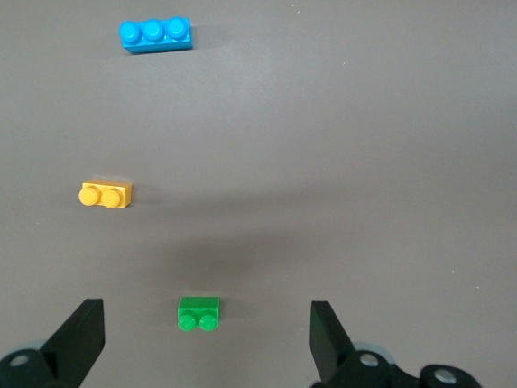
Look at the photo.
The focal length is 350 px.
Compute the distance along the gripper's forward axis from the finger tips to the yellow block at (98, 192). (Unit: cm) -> 33.4
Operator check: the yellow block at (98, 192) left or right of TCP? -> left
